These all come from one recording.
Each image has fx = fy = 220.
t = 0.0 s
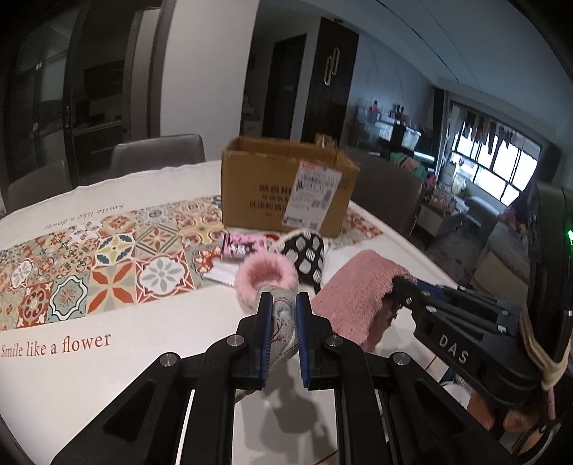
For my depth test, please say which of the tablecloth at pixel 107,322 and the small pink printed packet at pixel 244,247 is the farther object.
small pink printed packet
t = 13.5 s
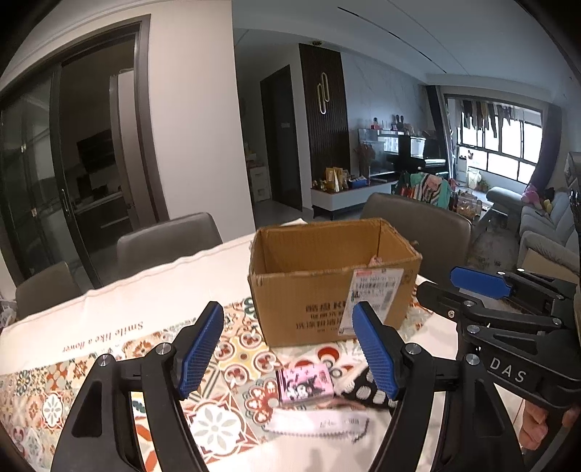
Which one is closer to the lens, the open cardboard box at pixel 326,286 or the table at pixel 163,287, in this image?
open cardboard box
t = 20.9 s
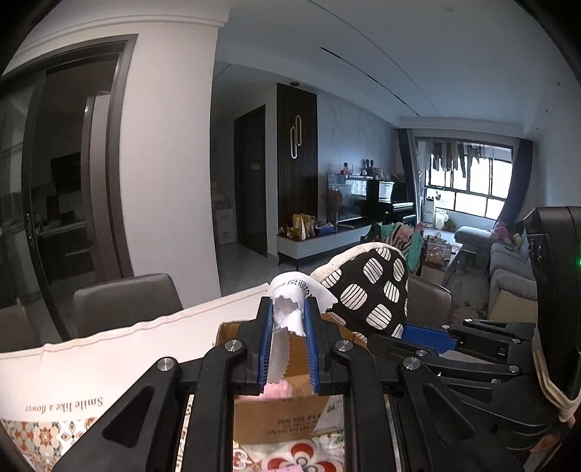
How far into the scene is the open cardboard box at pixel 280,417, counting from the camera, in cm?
20.7
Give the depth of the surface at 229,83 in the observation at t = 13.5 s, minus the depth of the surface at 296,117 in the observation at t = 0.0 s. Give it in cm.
-142.5
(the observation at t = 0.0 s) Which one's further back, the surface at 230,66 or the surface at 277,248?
surface at 230,66
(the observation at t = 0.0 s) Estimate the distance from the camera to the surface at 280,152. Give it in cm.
46.4
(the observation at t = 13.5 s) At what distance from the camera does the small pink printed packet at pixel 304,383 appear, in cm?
25.0
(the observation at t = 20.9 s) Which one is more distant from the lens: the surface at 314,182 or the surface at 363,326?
surface at 314,182
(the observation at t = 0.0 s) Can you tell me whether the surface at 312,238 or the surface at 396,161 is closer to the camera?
surface at 312,238
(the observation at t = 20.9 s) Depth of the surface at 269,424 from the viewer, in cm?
21.2
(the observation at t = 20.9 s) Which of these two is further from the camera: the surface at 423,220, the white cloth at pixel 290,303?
surface at 423,220
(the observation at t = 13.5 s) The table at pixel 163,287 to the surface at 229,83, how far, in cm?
135.2
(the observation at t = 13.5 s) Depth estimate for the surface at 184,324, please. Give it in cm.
39.5
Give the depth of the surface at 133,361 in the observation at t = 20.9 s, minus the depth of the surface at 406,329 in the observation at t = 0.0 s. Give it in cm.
10.0
